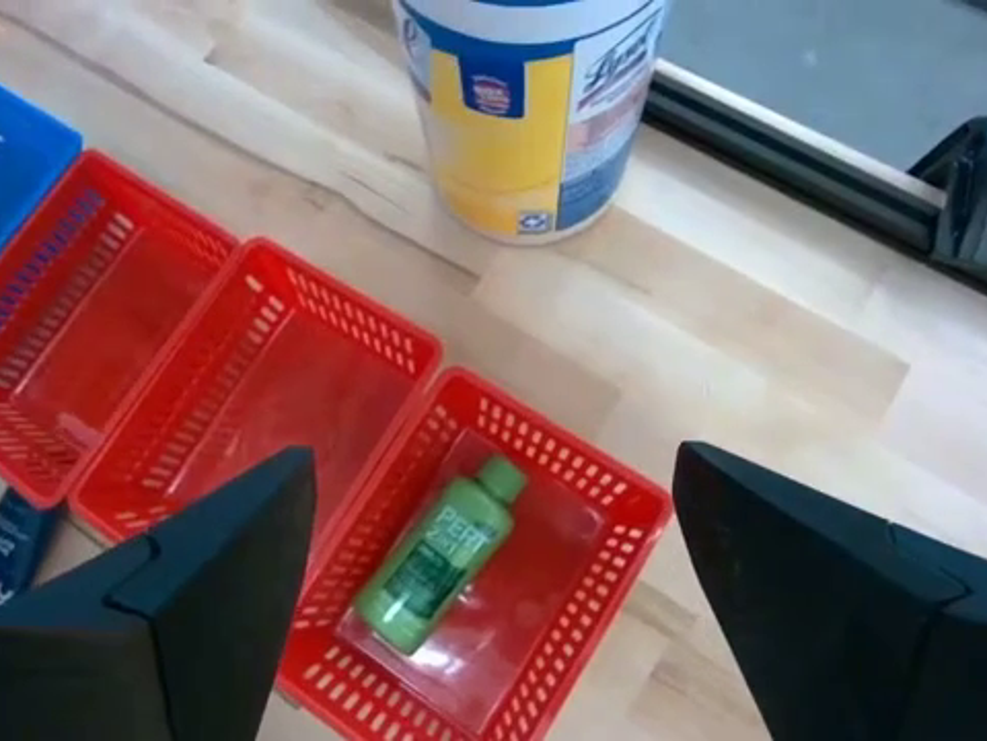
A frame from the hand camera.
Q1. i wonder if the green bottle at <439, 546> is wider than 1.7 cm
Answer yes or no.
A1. Yes

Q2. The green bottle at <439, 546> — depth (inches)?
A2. Roughly 12.1 in

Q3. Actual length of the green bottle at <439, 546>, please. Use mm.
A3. Roughly 97 mm

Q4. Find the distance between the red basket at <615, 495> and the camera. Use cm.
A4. Roughly 30.3 cm

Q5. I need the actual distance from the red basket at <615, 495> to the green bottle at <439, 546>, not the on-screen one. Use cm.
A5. Roughly 8.4 cm

